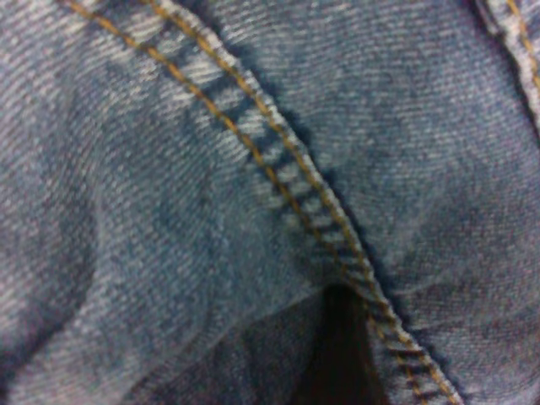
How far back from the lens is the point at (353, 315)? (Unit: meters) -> 0.11 m
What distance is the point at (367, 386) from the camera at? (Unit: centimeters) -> 8 cm
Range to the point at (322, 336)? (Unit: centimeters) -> 10 cm
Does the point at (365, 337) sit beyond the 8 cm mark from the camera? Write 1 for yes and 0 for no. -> 1
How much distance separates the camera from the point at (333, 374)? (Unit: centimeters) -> 9 cm
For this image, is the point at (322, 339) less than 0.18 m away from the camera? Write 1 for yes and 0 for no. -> 1
